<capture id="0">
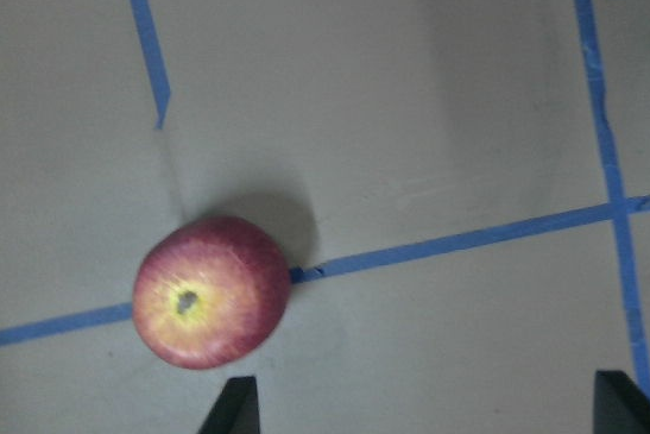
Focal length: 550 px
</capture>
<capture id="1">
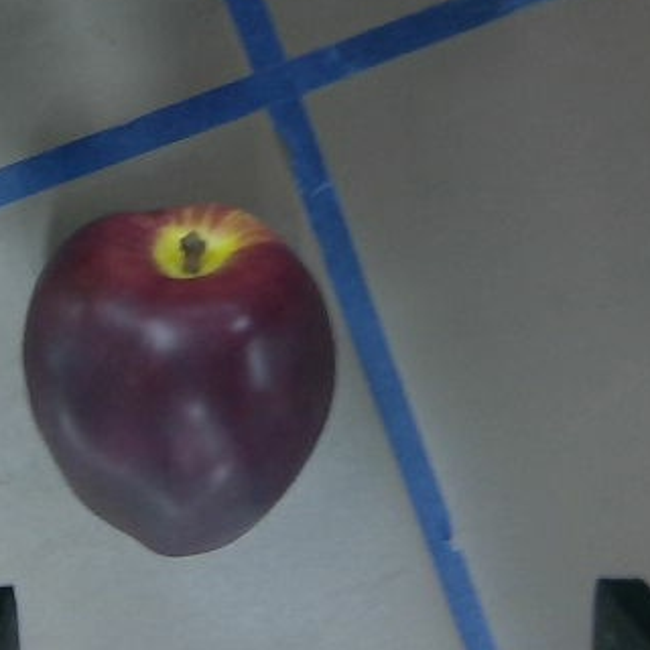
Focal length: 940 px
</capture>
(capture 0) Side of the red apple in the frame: left.
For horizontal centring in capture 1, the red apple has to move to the right.
